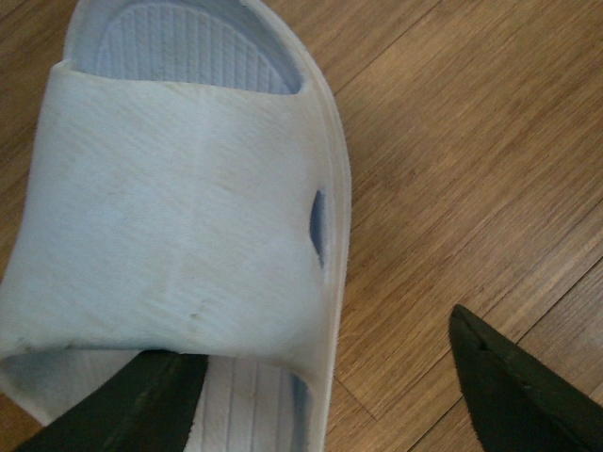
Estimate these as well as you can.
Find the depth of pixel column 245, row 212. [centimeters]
Roughly 8.8 cm.
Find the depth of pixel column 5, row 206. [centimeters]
Roughly 13.9 cm.
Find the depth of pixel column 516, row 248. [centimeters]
Roughly 15.1 cm.
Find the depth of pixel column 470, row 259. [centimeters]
Roughly 15.0 cm.
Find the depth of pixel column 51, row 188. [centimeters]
Roughly 8.5 cm.
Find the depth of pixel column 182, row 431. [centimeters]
Roughly 8.0 cm.
